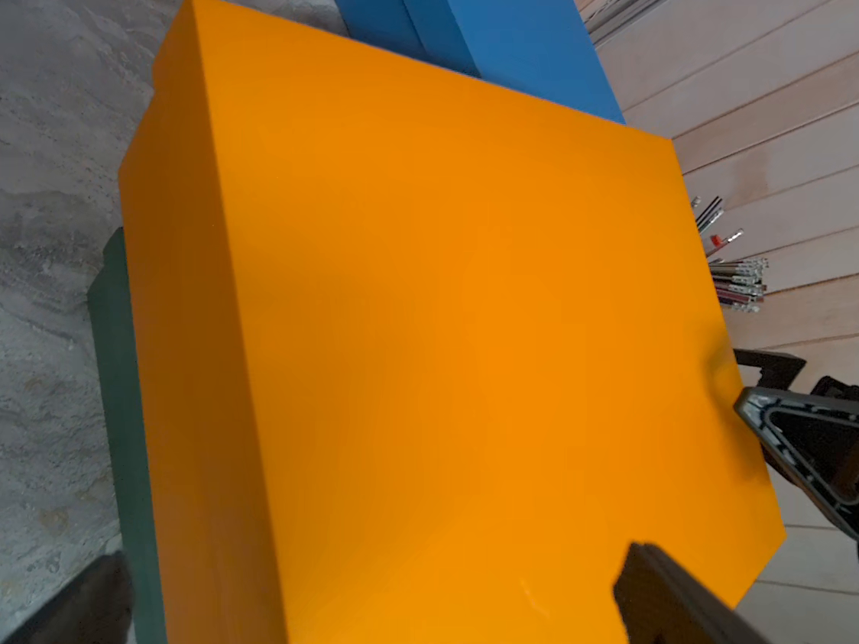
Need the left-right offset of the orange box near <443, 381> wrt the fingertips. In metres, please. right 0.024
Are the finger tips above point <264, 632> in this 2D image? yes
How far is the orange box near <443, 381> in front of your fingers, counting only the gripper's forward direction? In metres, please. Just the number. 0.093
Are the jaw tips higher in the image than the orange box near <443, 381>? no
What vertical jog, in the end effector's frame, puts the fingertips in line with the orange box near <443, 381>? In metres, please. down 0.032
